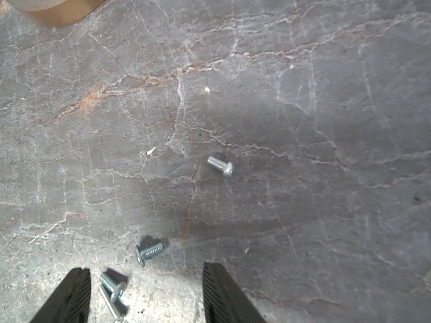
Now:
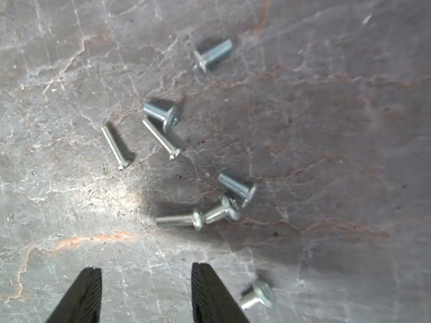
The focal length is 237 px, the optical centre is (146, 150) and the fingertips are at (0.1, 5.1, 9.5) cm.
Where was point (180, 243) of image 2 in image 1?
out of view
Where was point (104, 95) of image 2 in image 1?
[74, 257]
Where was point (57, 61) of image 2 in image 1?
[45, 223]
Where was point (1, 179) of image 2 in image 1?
out of view
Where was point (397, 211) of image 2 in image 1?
out of view
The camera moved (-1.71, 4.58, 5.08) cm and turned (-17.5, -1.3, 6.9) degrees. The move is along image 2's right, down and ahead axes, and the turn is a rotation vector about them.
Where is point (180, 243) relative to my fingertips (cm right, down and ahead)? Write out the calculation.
In image 1: out of view, so can't triangulate
Depth ≈ 12.3 cm
Right of the camera ≈ 1.8 cm
Down from the camera ≈ 4.5 cm
Offset = (right, down, depth) - fingertips = (1.8, 4.5, 12.3) - (0.1, 5.1, 9.5) = (1.7, -0.6, 2.8) cm
Between the fingers? no
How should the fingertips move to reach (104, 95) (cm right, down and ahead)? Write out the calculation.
In image 1: (74, 257)
Lens distortion: small, but non-square pixels can throw off triangulation
Depth ≈ 11.8 cm
Right of the camera ≈ -2.0 cm
Down from the camera ≈ -2.5 cm
Offset = (right, down, depth) - fingertips = (-2.0, -2.5, 11.8) - (0.1, 5.1, 9.5) = (-2.1, -7.6, 2.3) cm
Between the fingers? no
